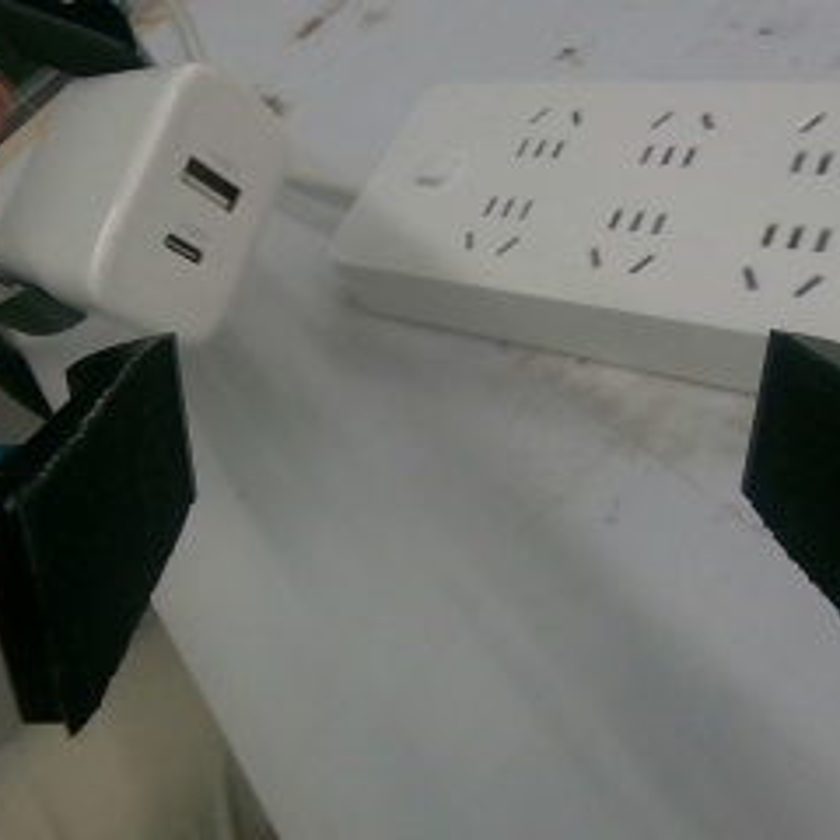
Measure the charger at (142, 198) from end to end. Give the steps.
Physical size ≈ 4.6 cm
Endpoints: (92, 310), (202, 68)
Size in the image = √((202 − 92)² + (310 − 68)²) = 266 px
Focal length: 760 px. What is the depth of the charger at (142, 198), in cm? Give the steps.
Depth = focal length × physical size ÷ size in the image = 760 × 4.6 ÷ 266 = 13.1 cm
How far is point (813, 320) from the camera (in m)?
0.178
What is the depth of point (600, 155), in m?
0.233
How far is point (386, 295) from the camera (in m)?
0.260
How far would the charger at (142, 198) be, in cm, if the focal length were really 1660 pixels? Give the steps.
Depth = focal length × physical size ÷ size in the image = 1660 × 4.6 ÷ 266 = 28.7 cm
